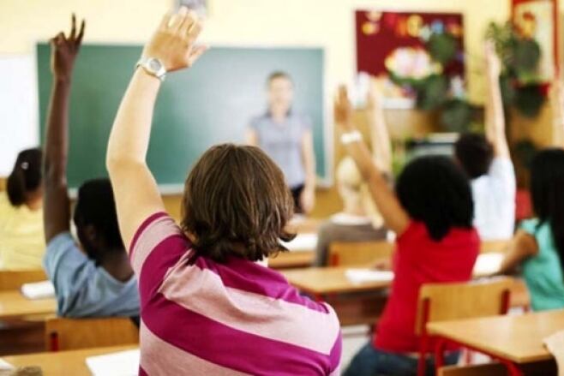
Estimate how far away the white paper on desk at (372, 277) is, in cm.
430.9
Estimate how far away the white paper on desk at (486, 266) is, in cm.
464.8
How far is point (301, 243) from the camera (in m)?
5.535
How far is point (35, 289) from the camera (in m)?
3.785
